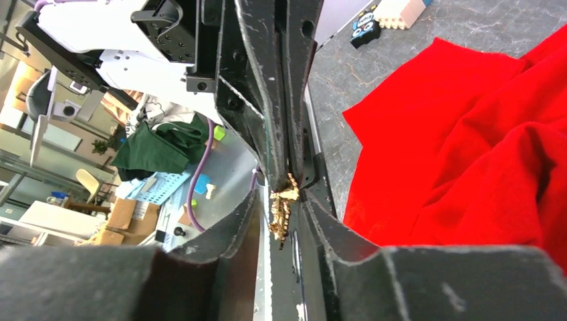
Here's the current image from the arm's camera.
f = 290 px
Prompt: Am I, at my fingertips, closer than 30 centimeters to the red cloth garment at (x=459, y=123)? Yes or no?
Response: Yes

